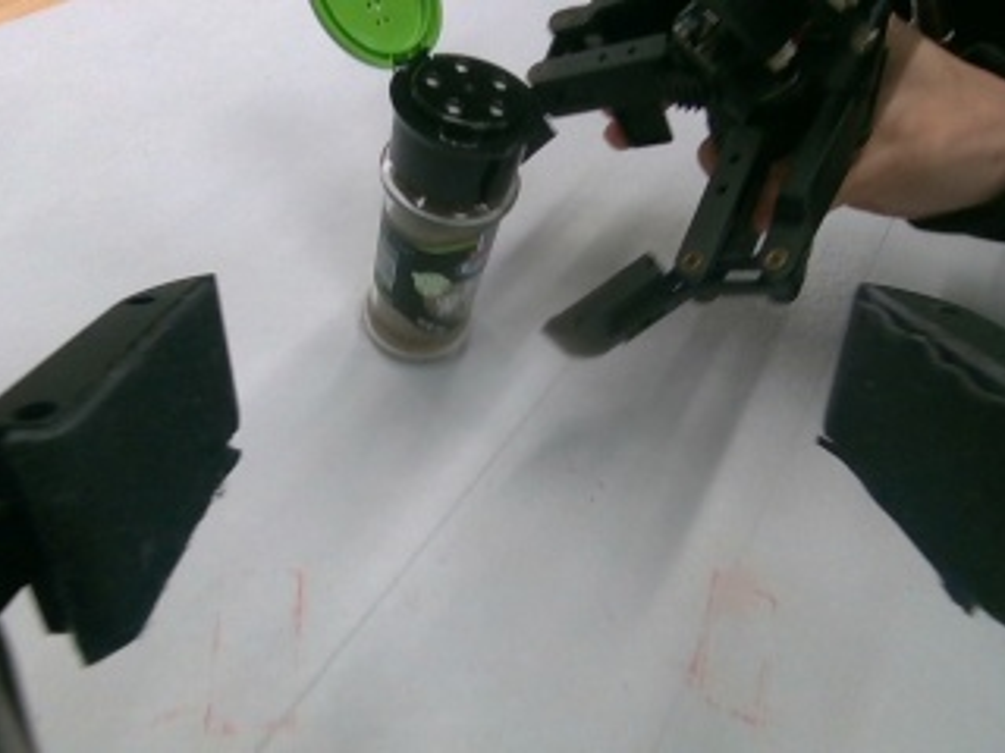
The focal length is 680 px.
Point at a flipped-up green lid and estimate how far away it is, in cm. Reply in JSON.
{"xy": [384, 39], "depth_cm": 19.9}
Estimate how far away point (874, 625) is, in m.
0.240
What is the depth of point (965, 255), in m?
0.379
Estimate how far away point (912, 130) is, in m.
0.207
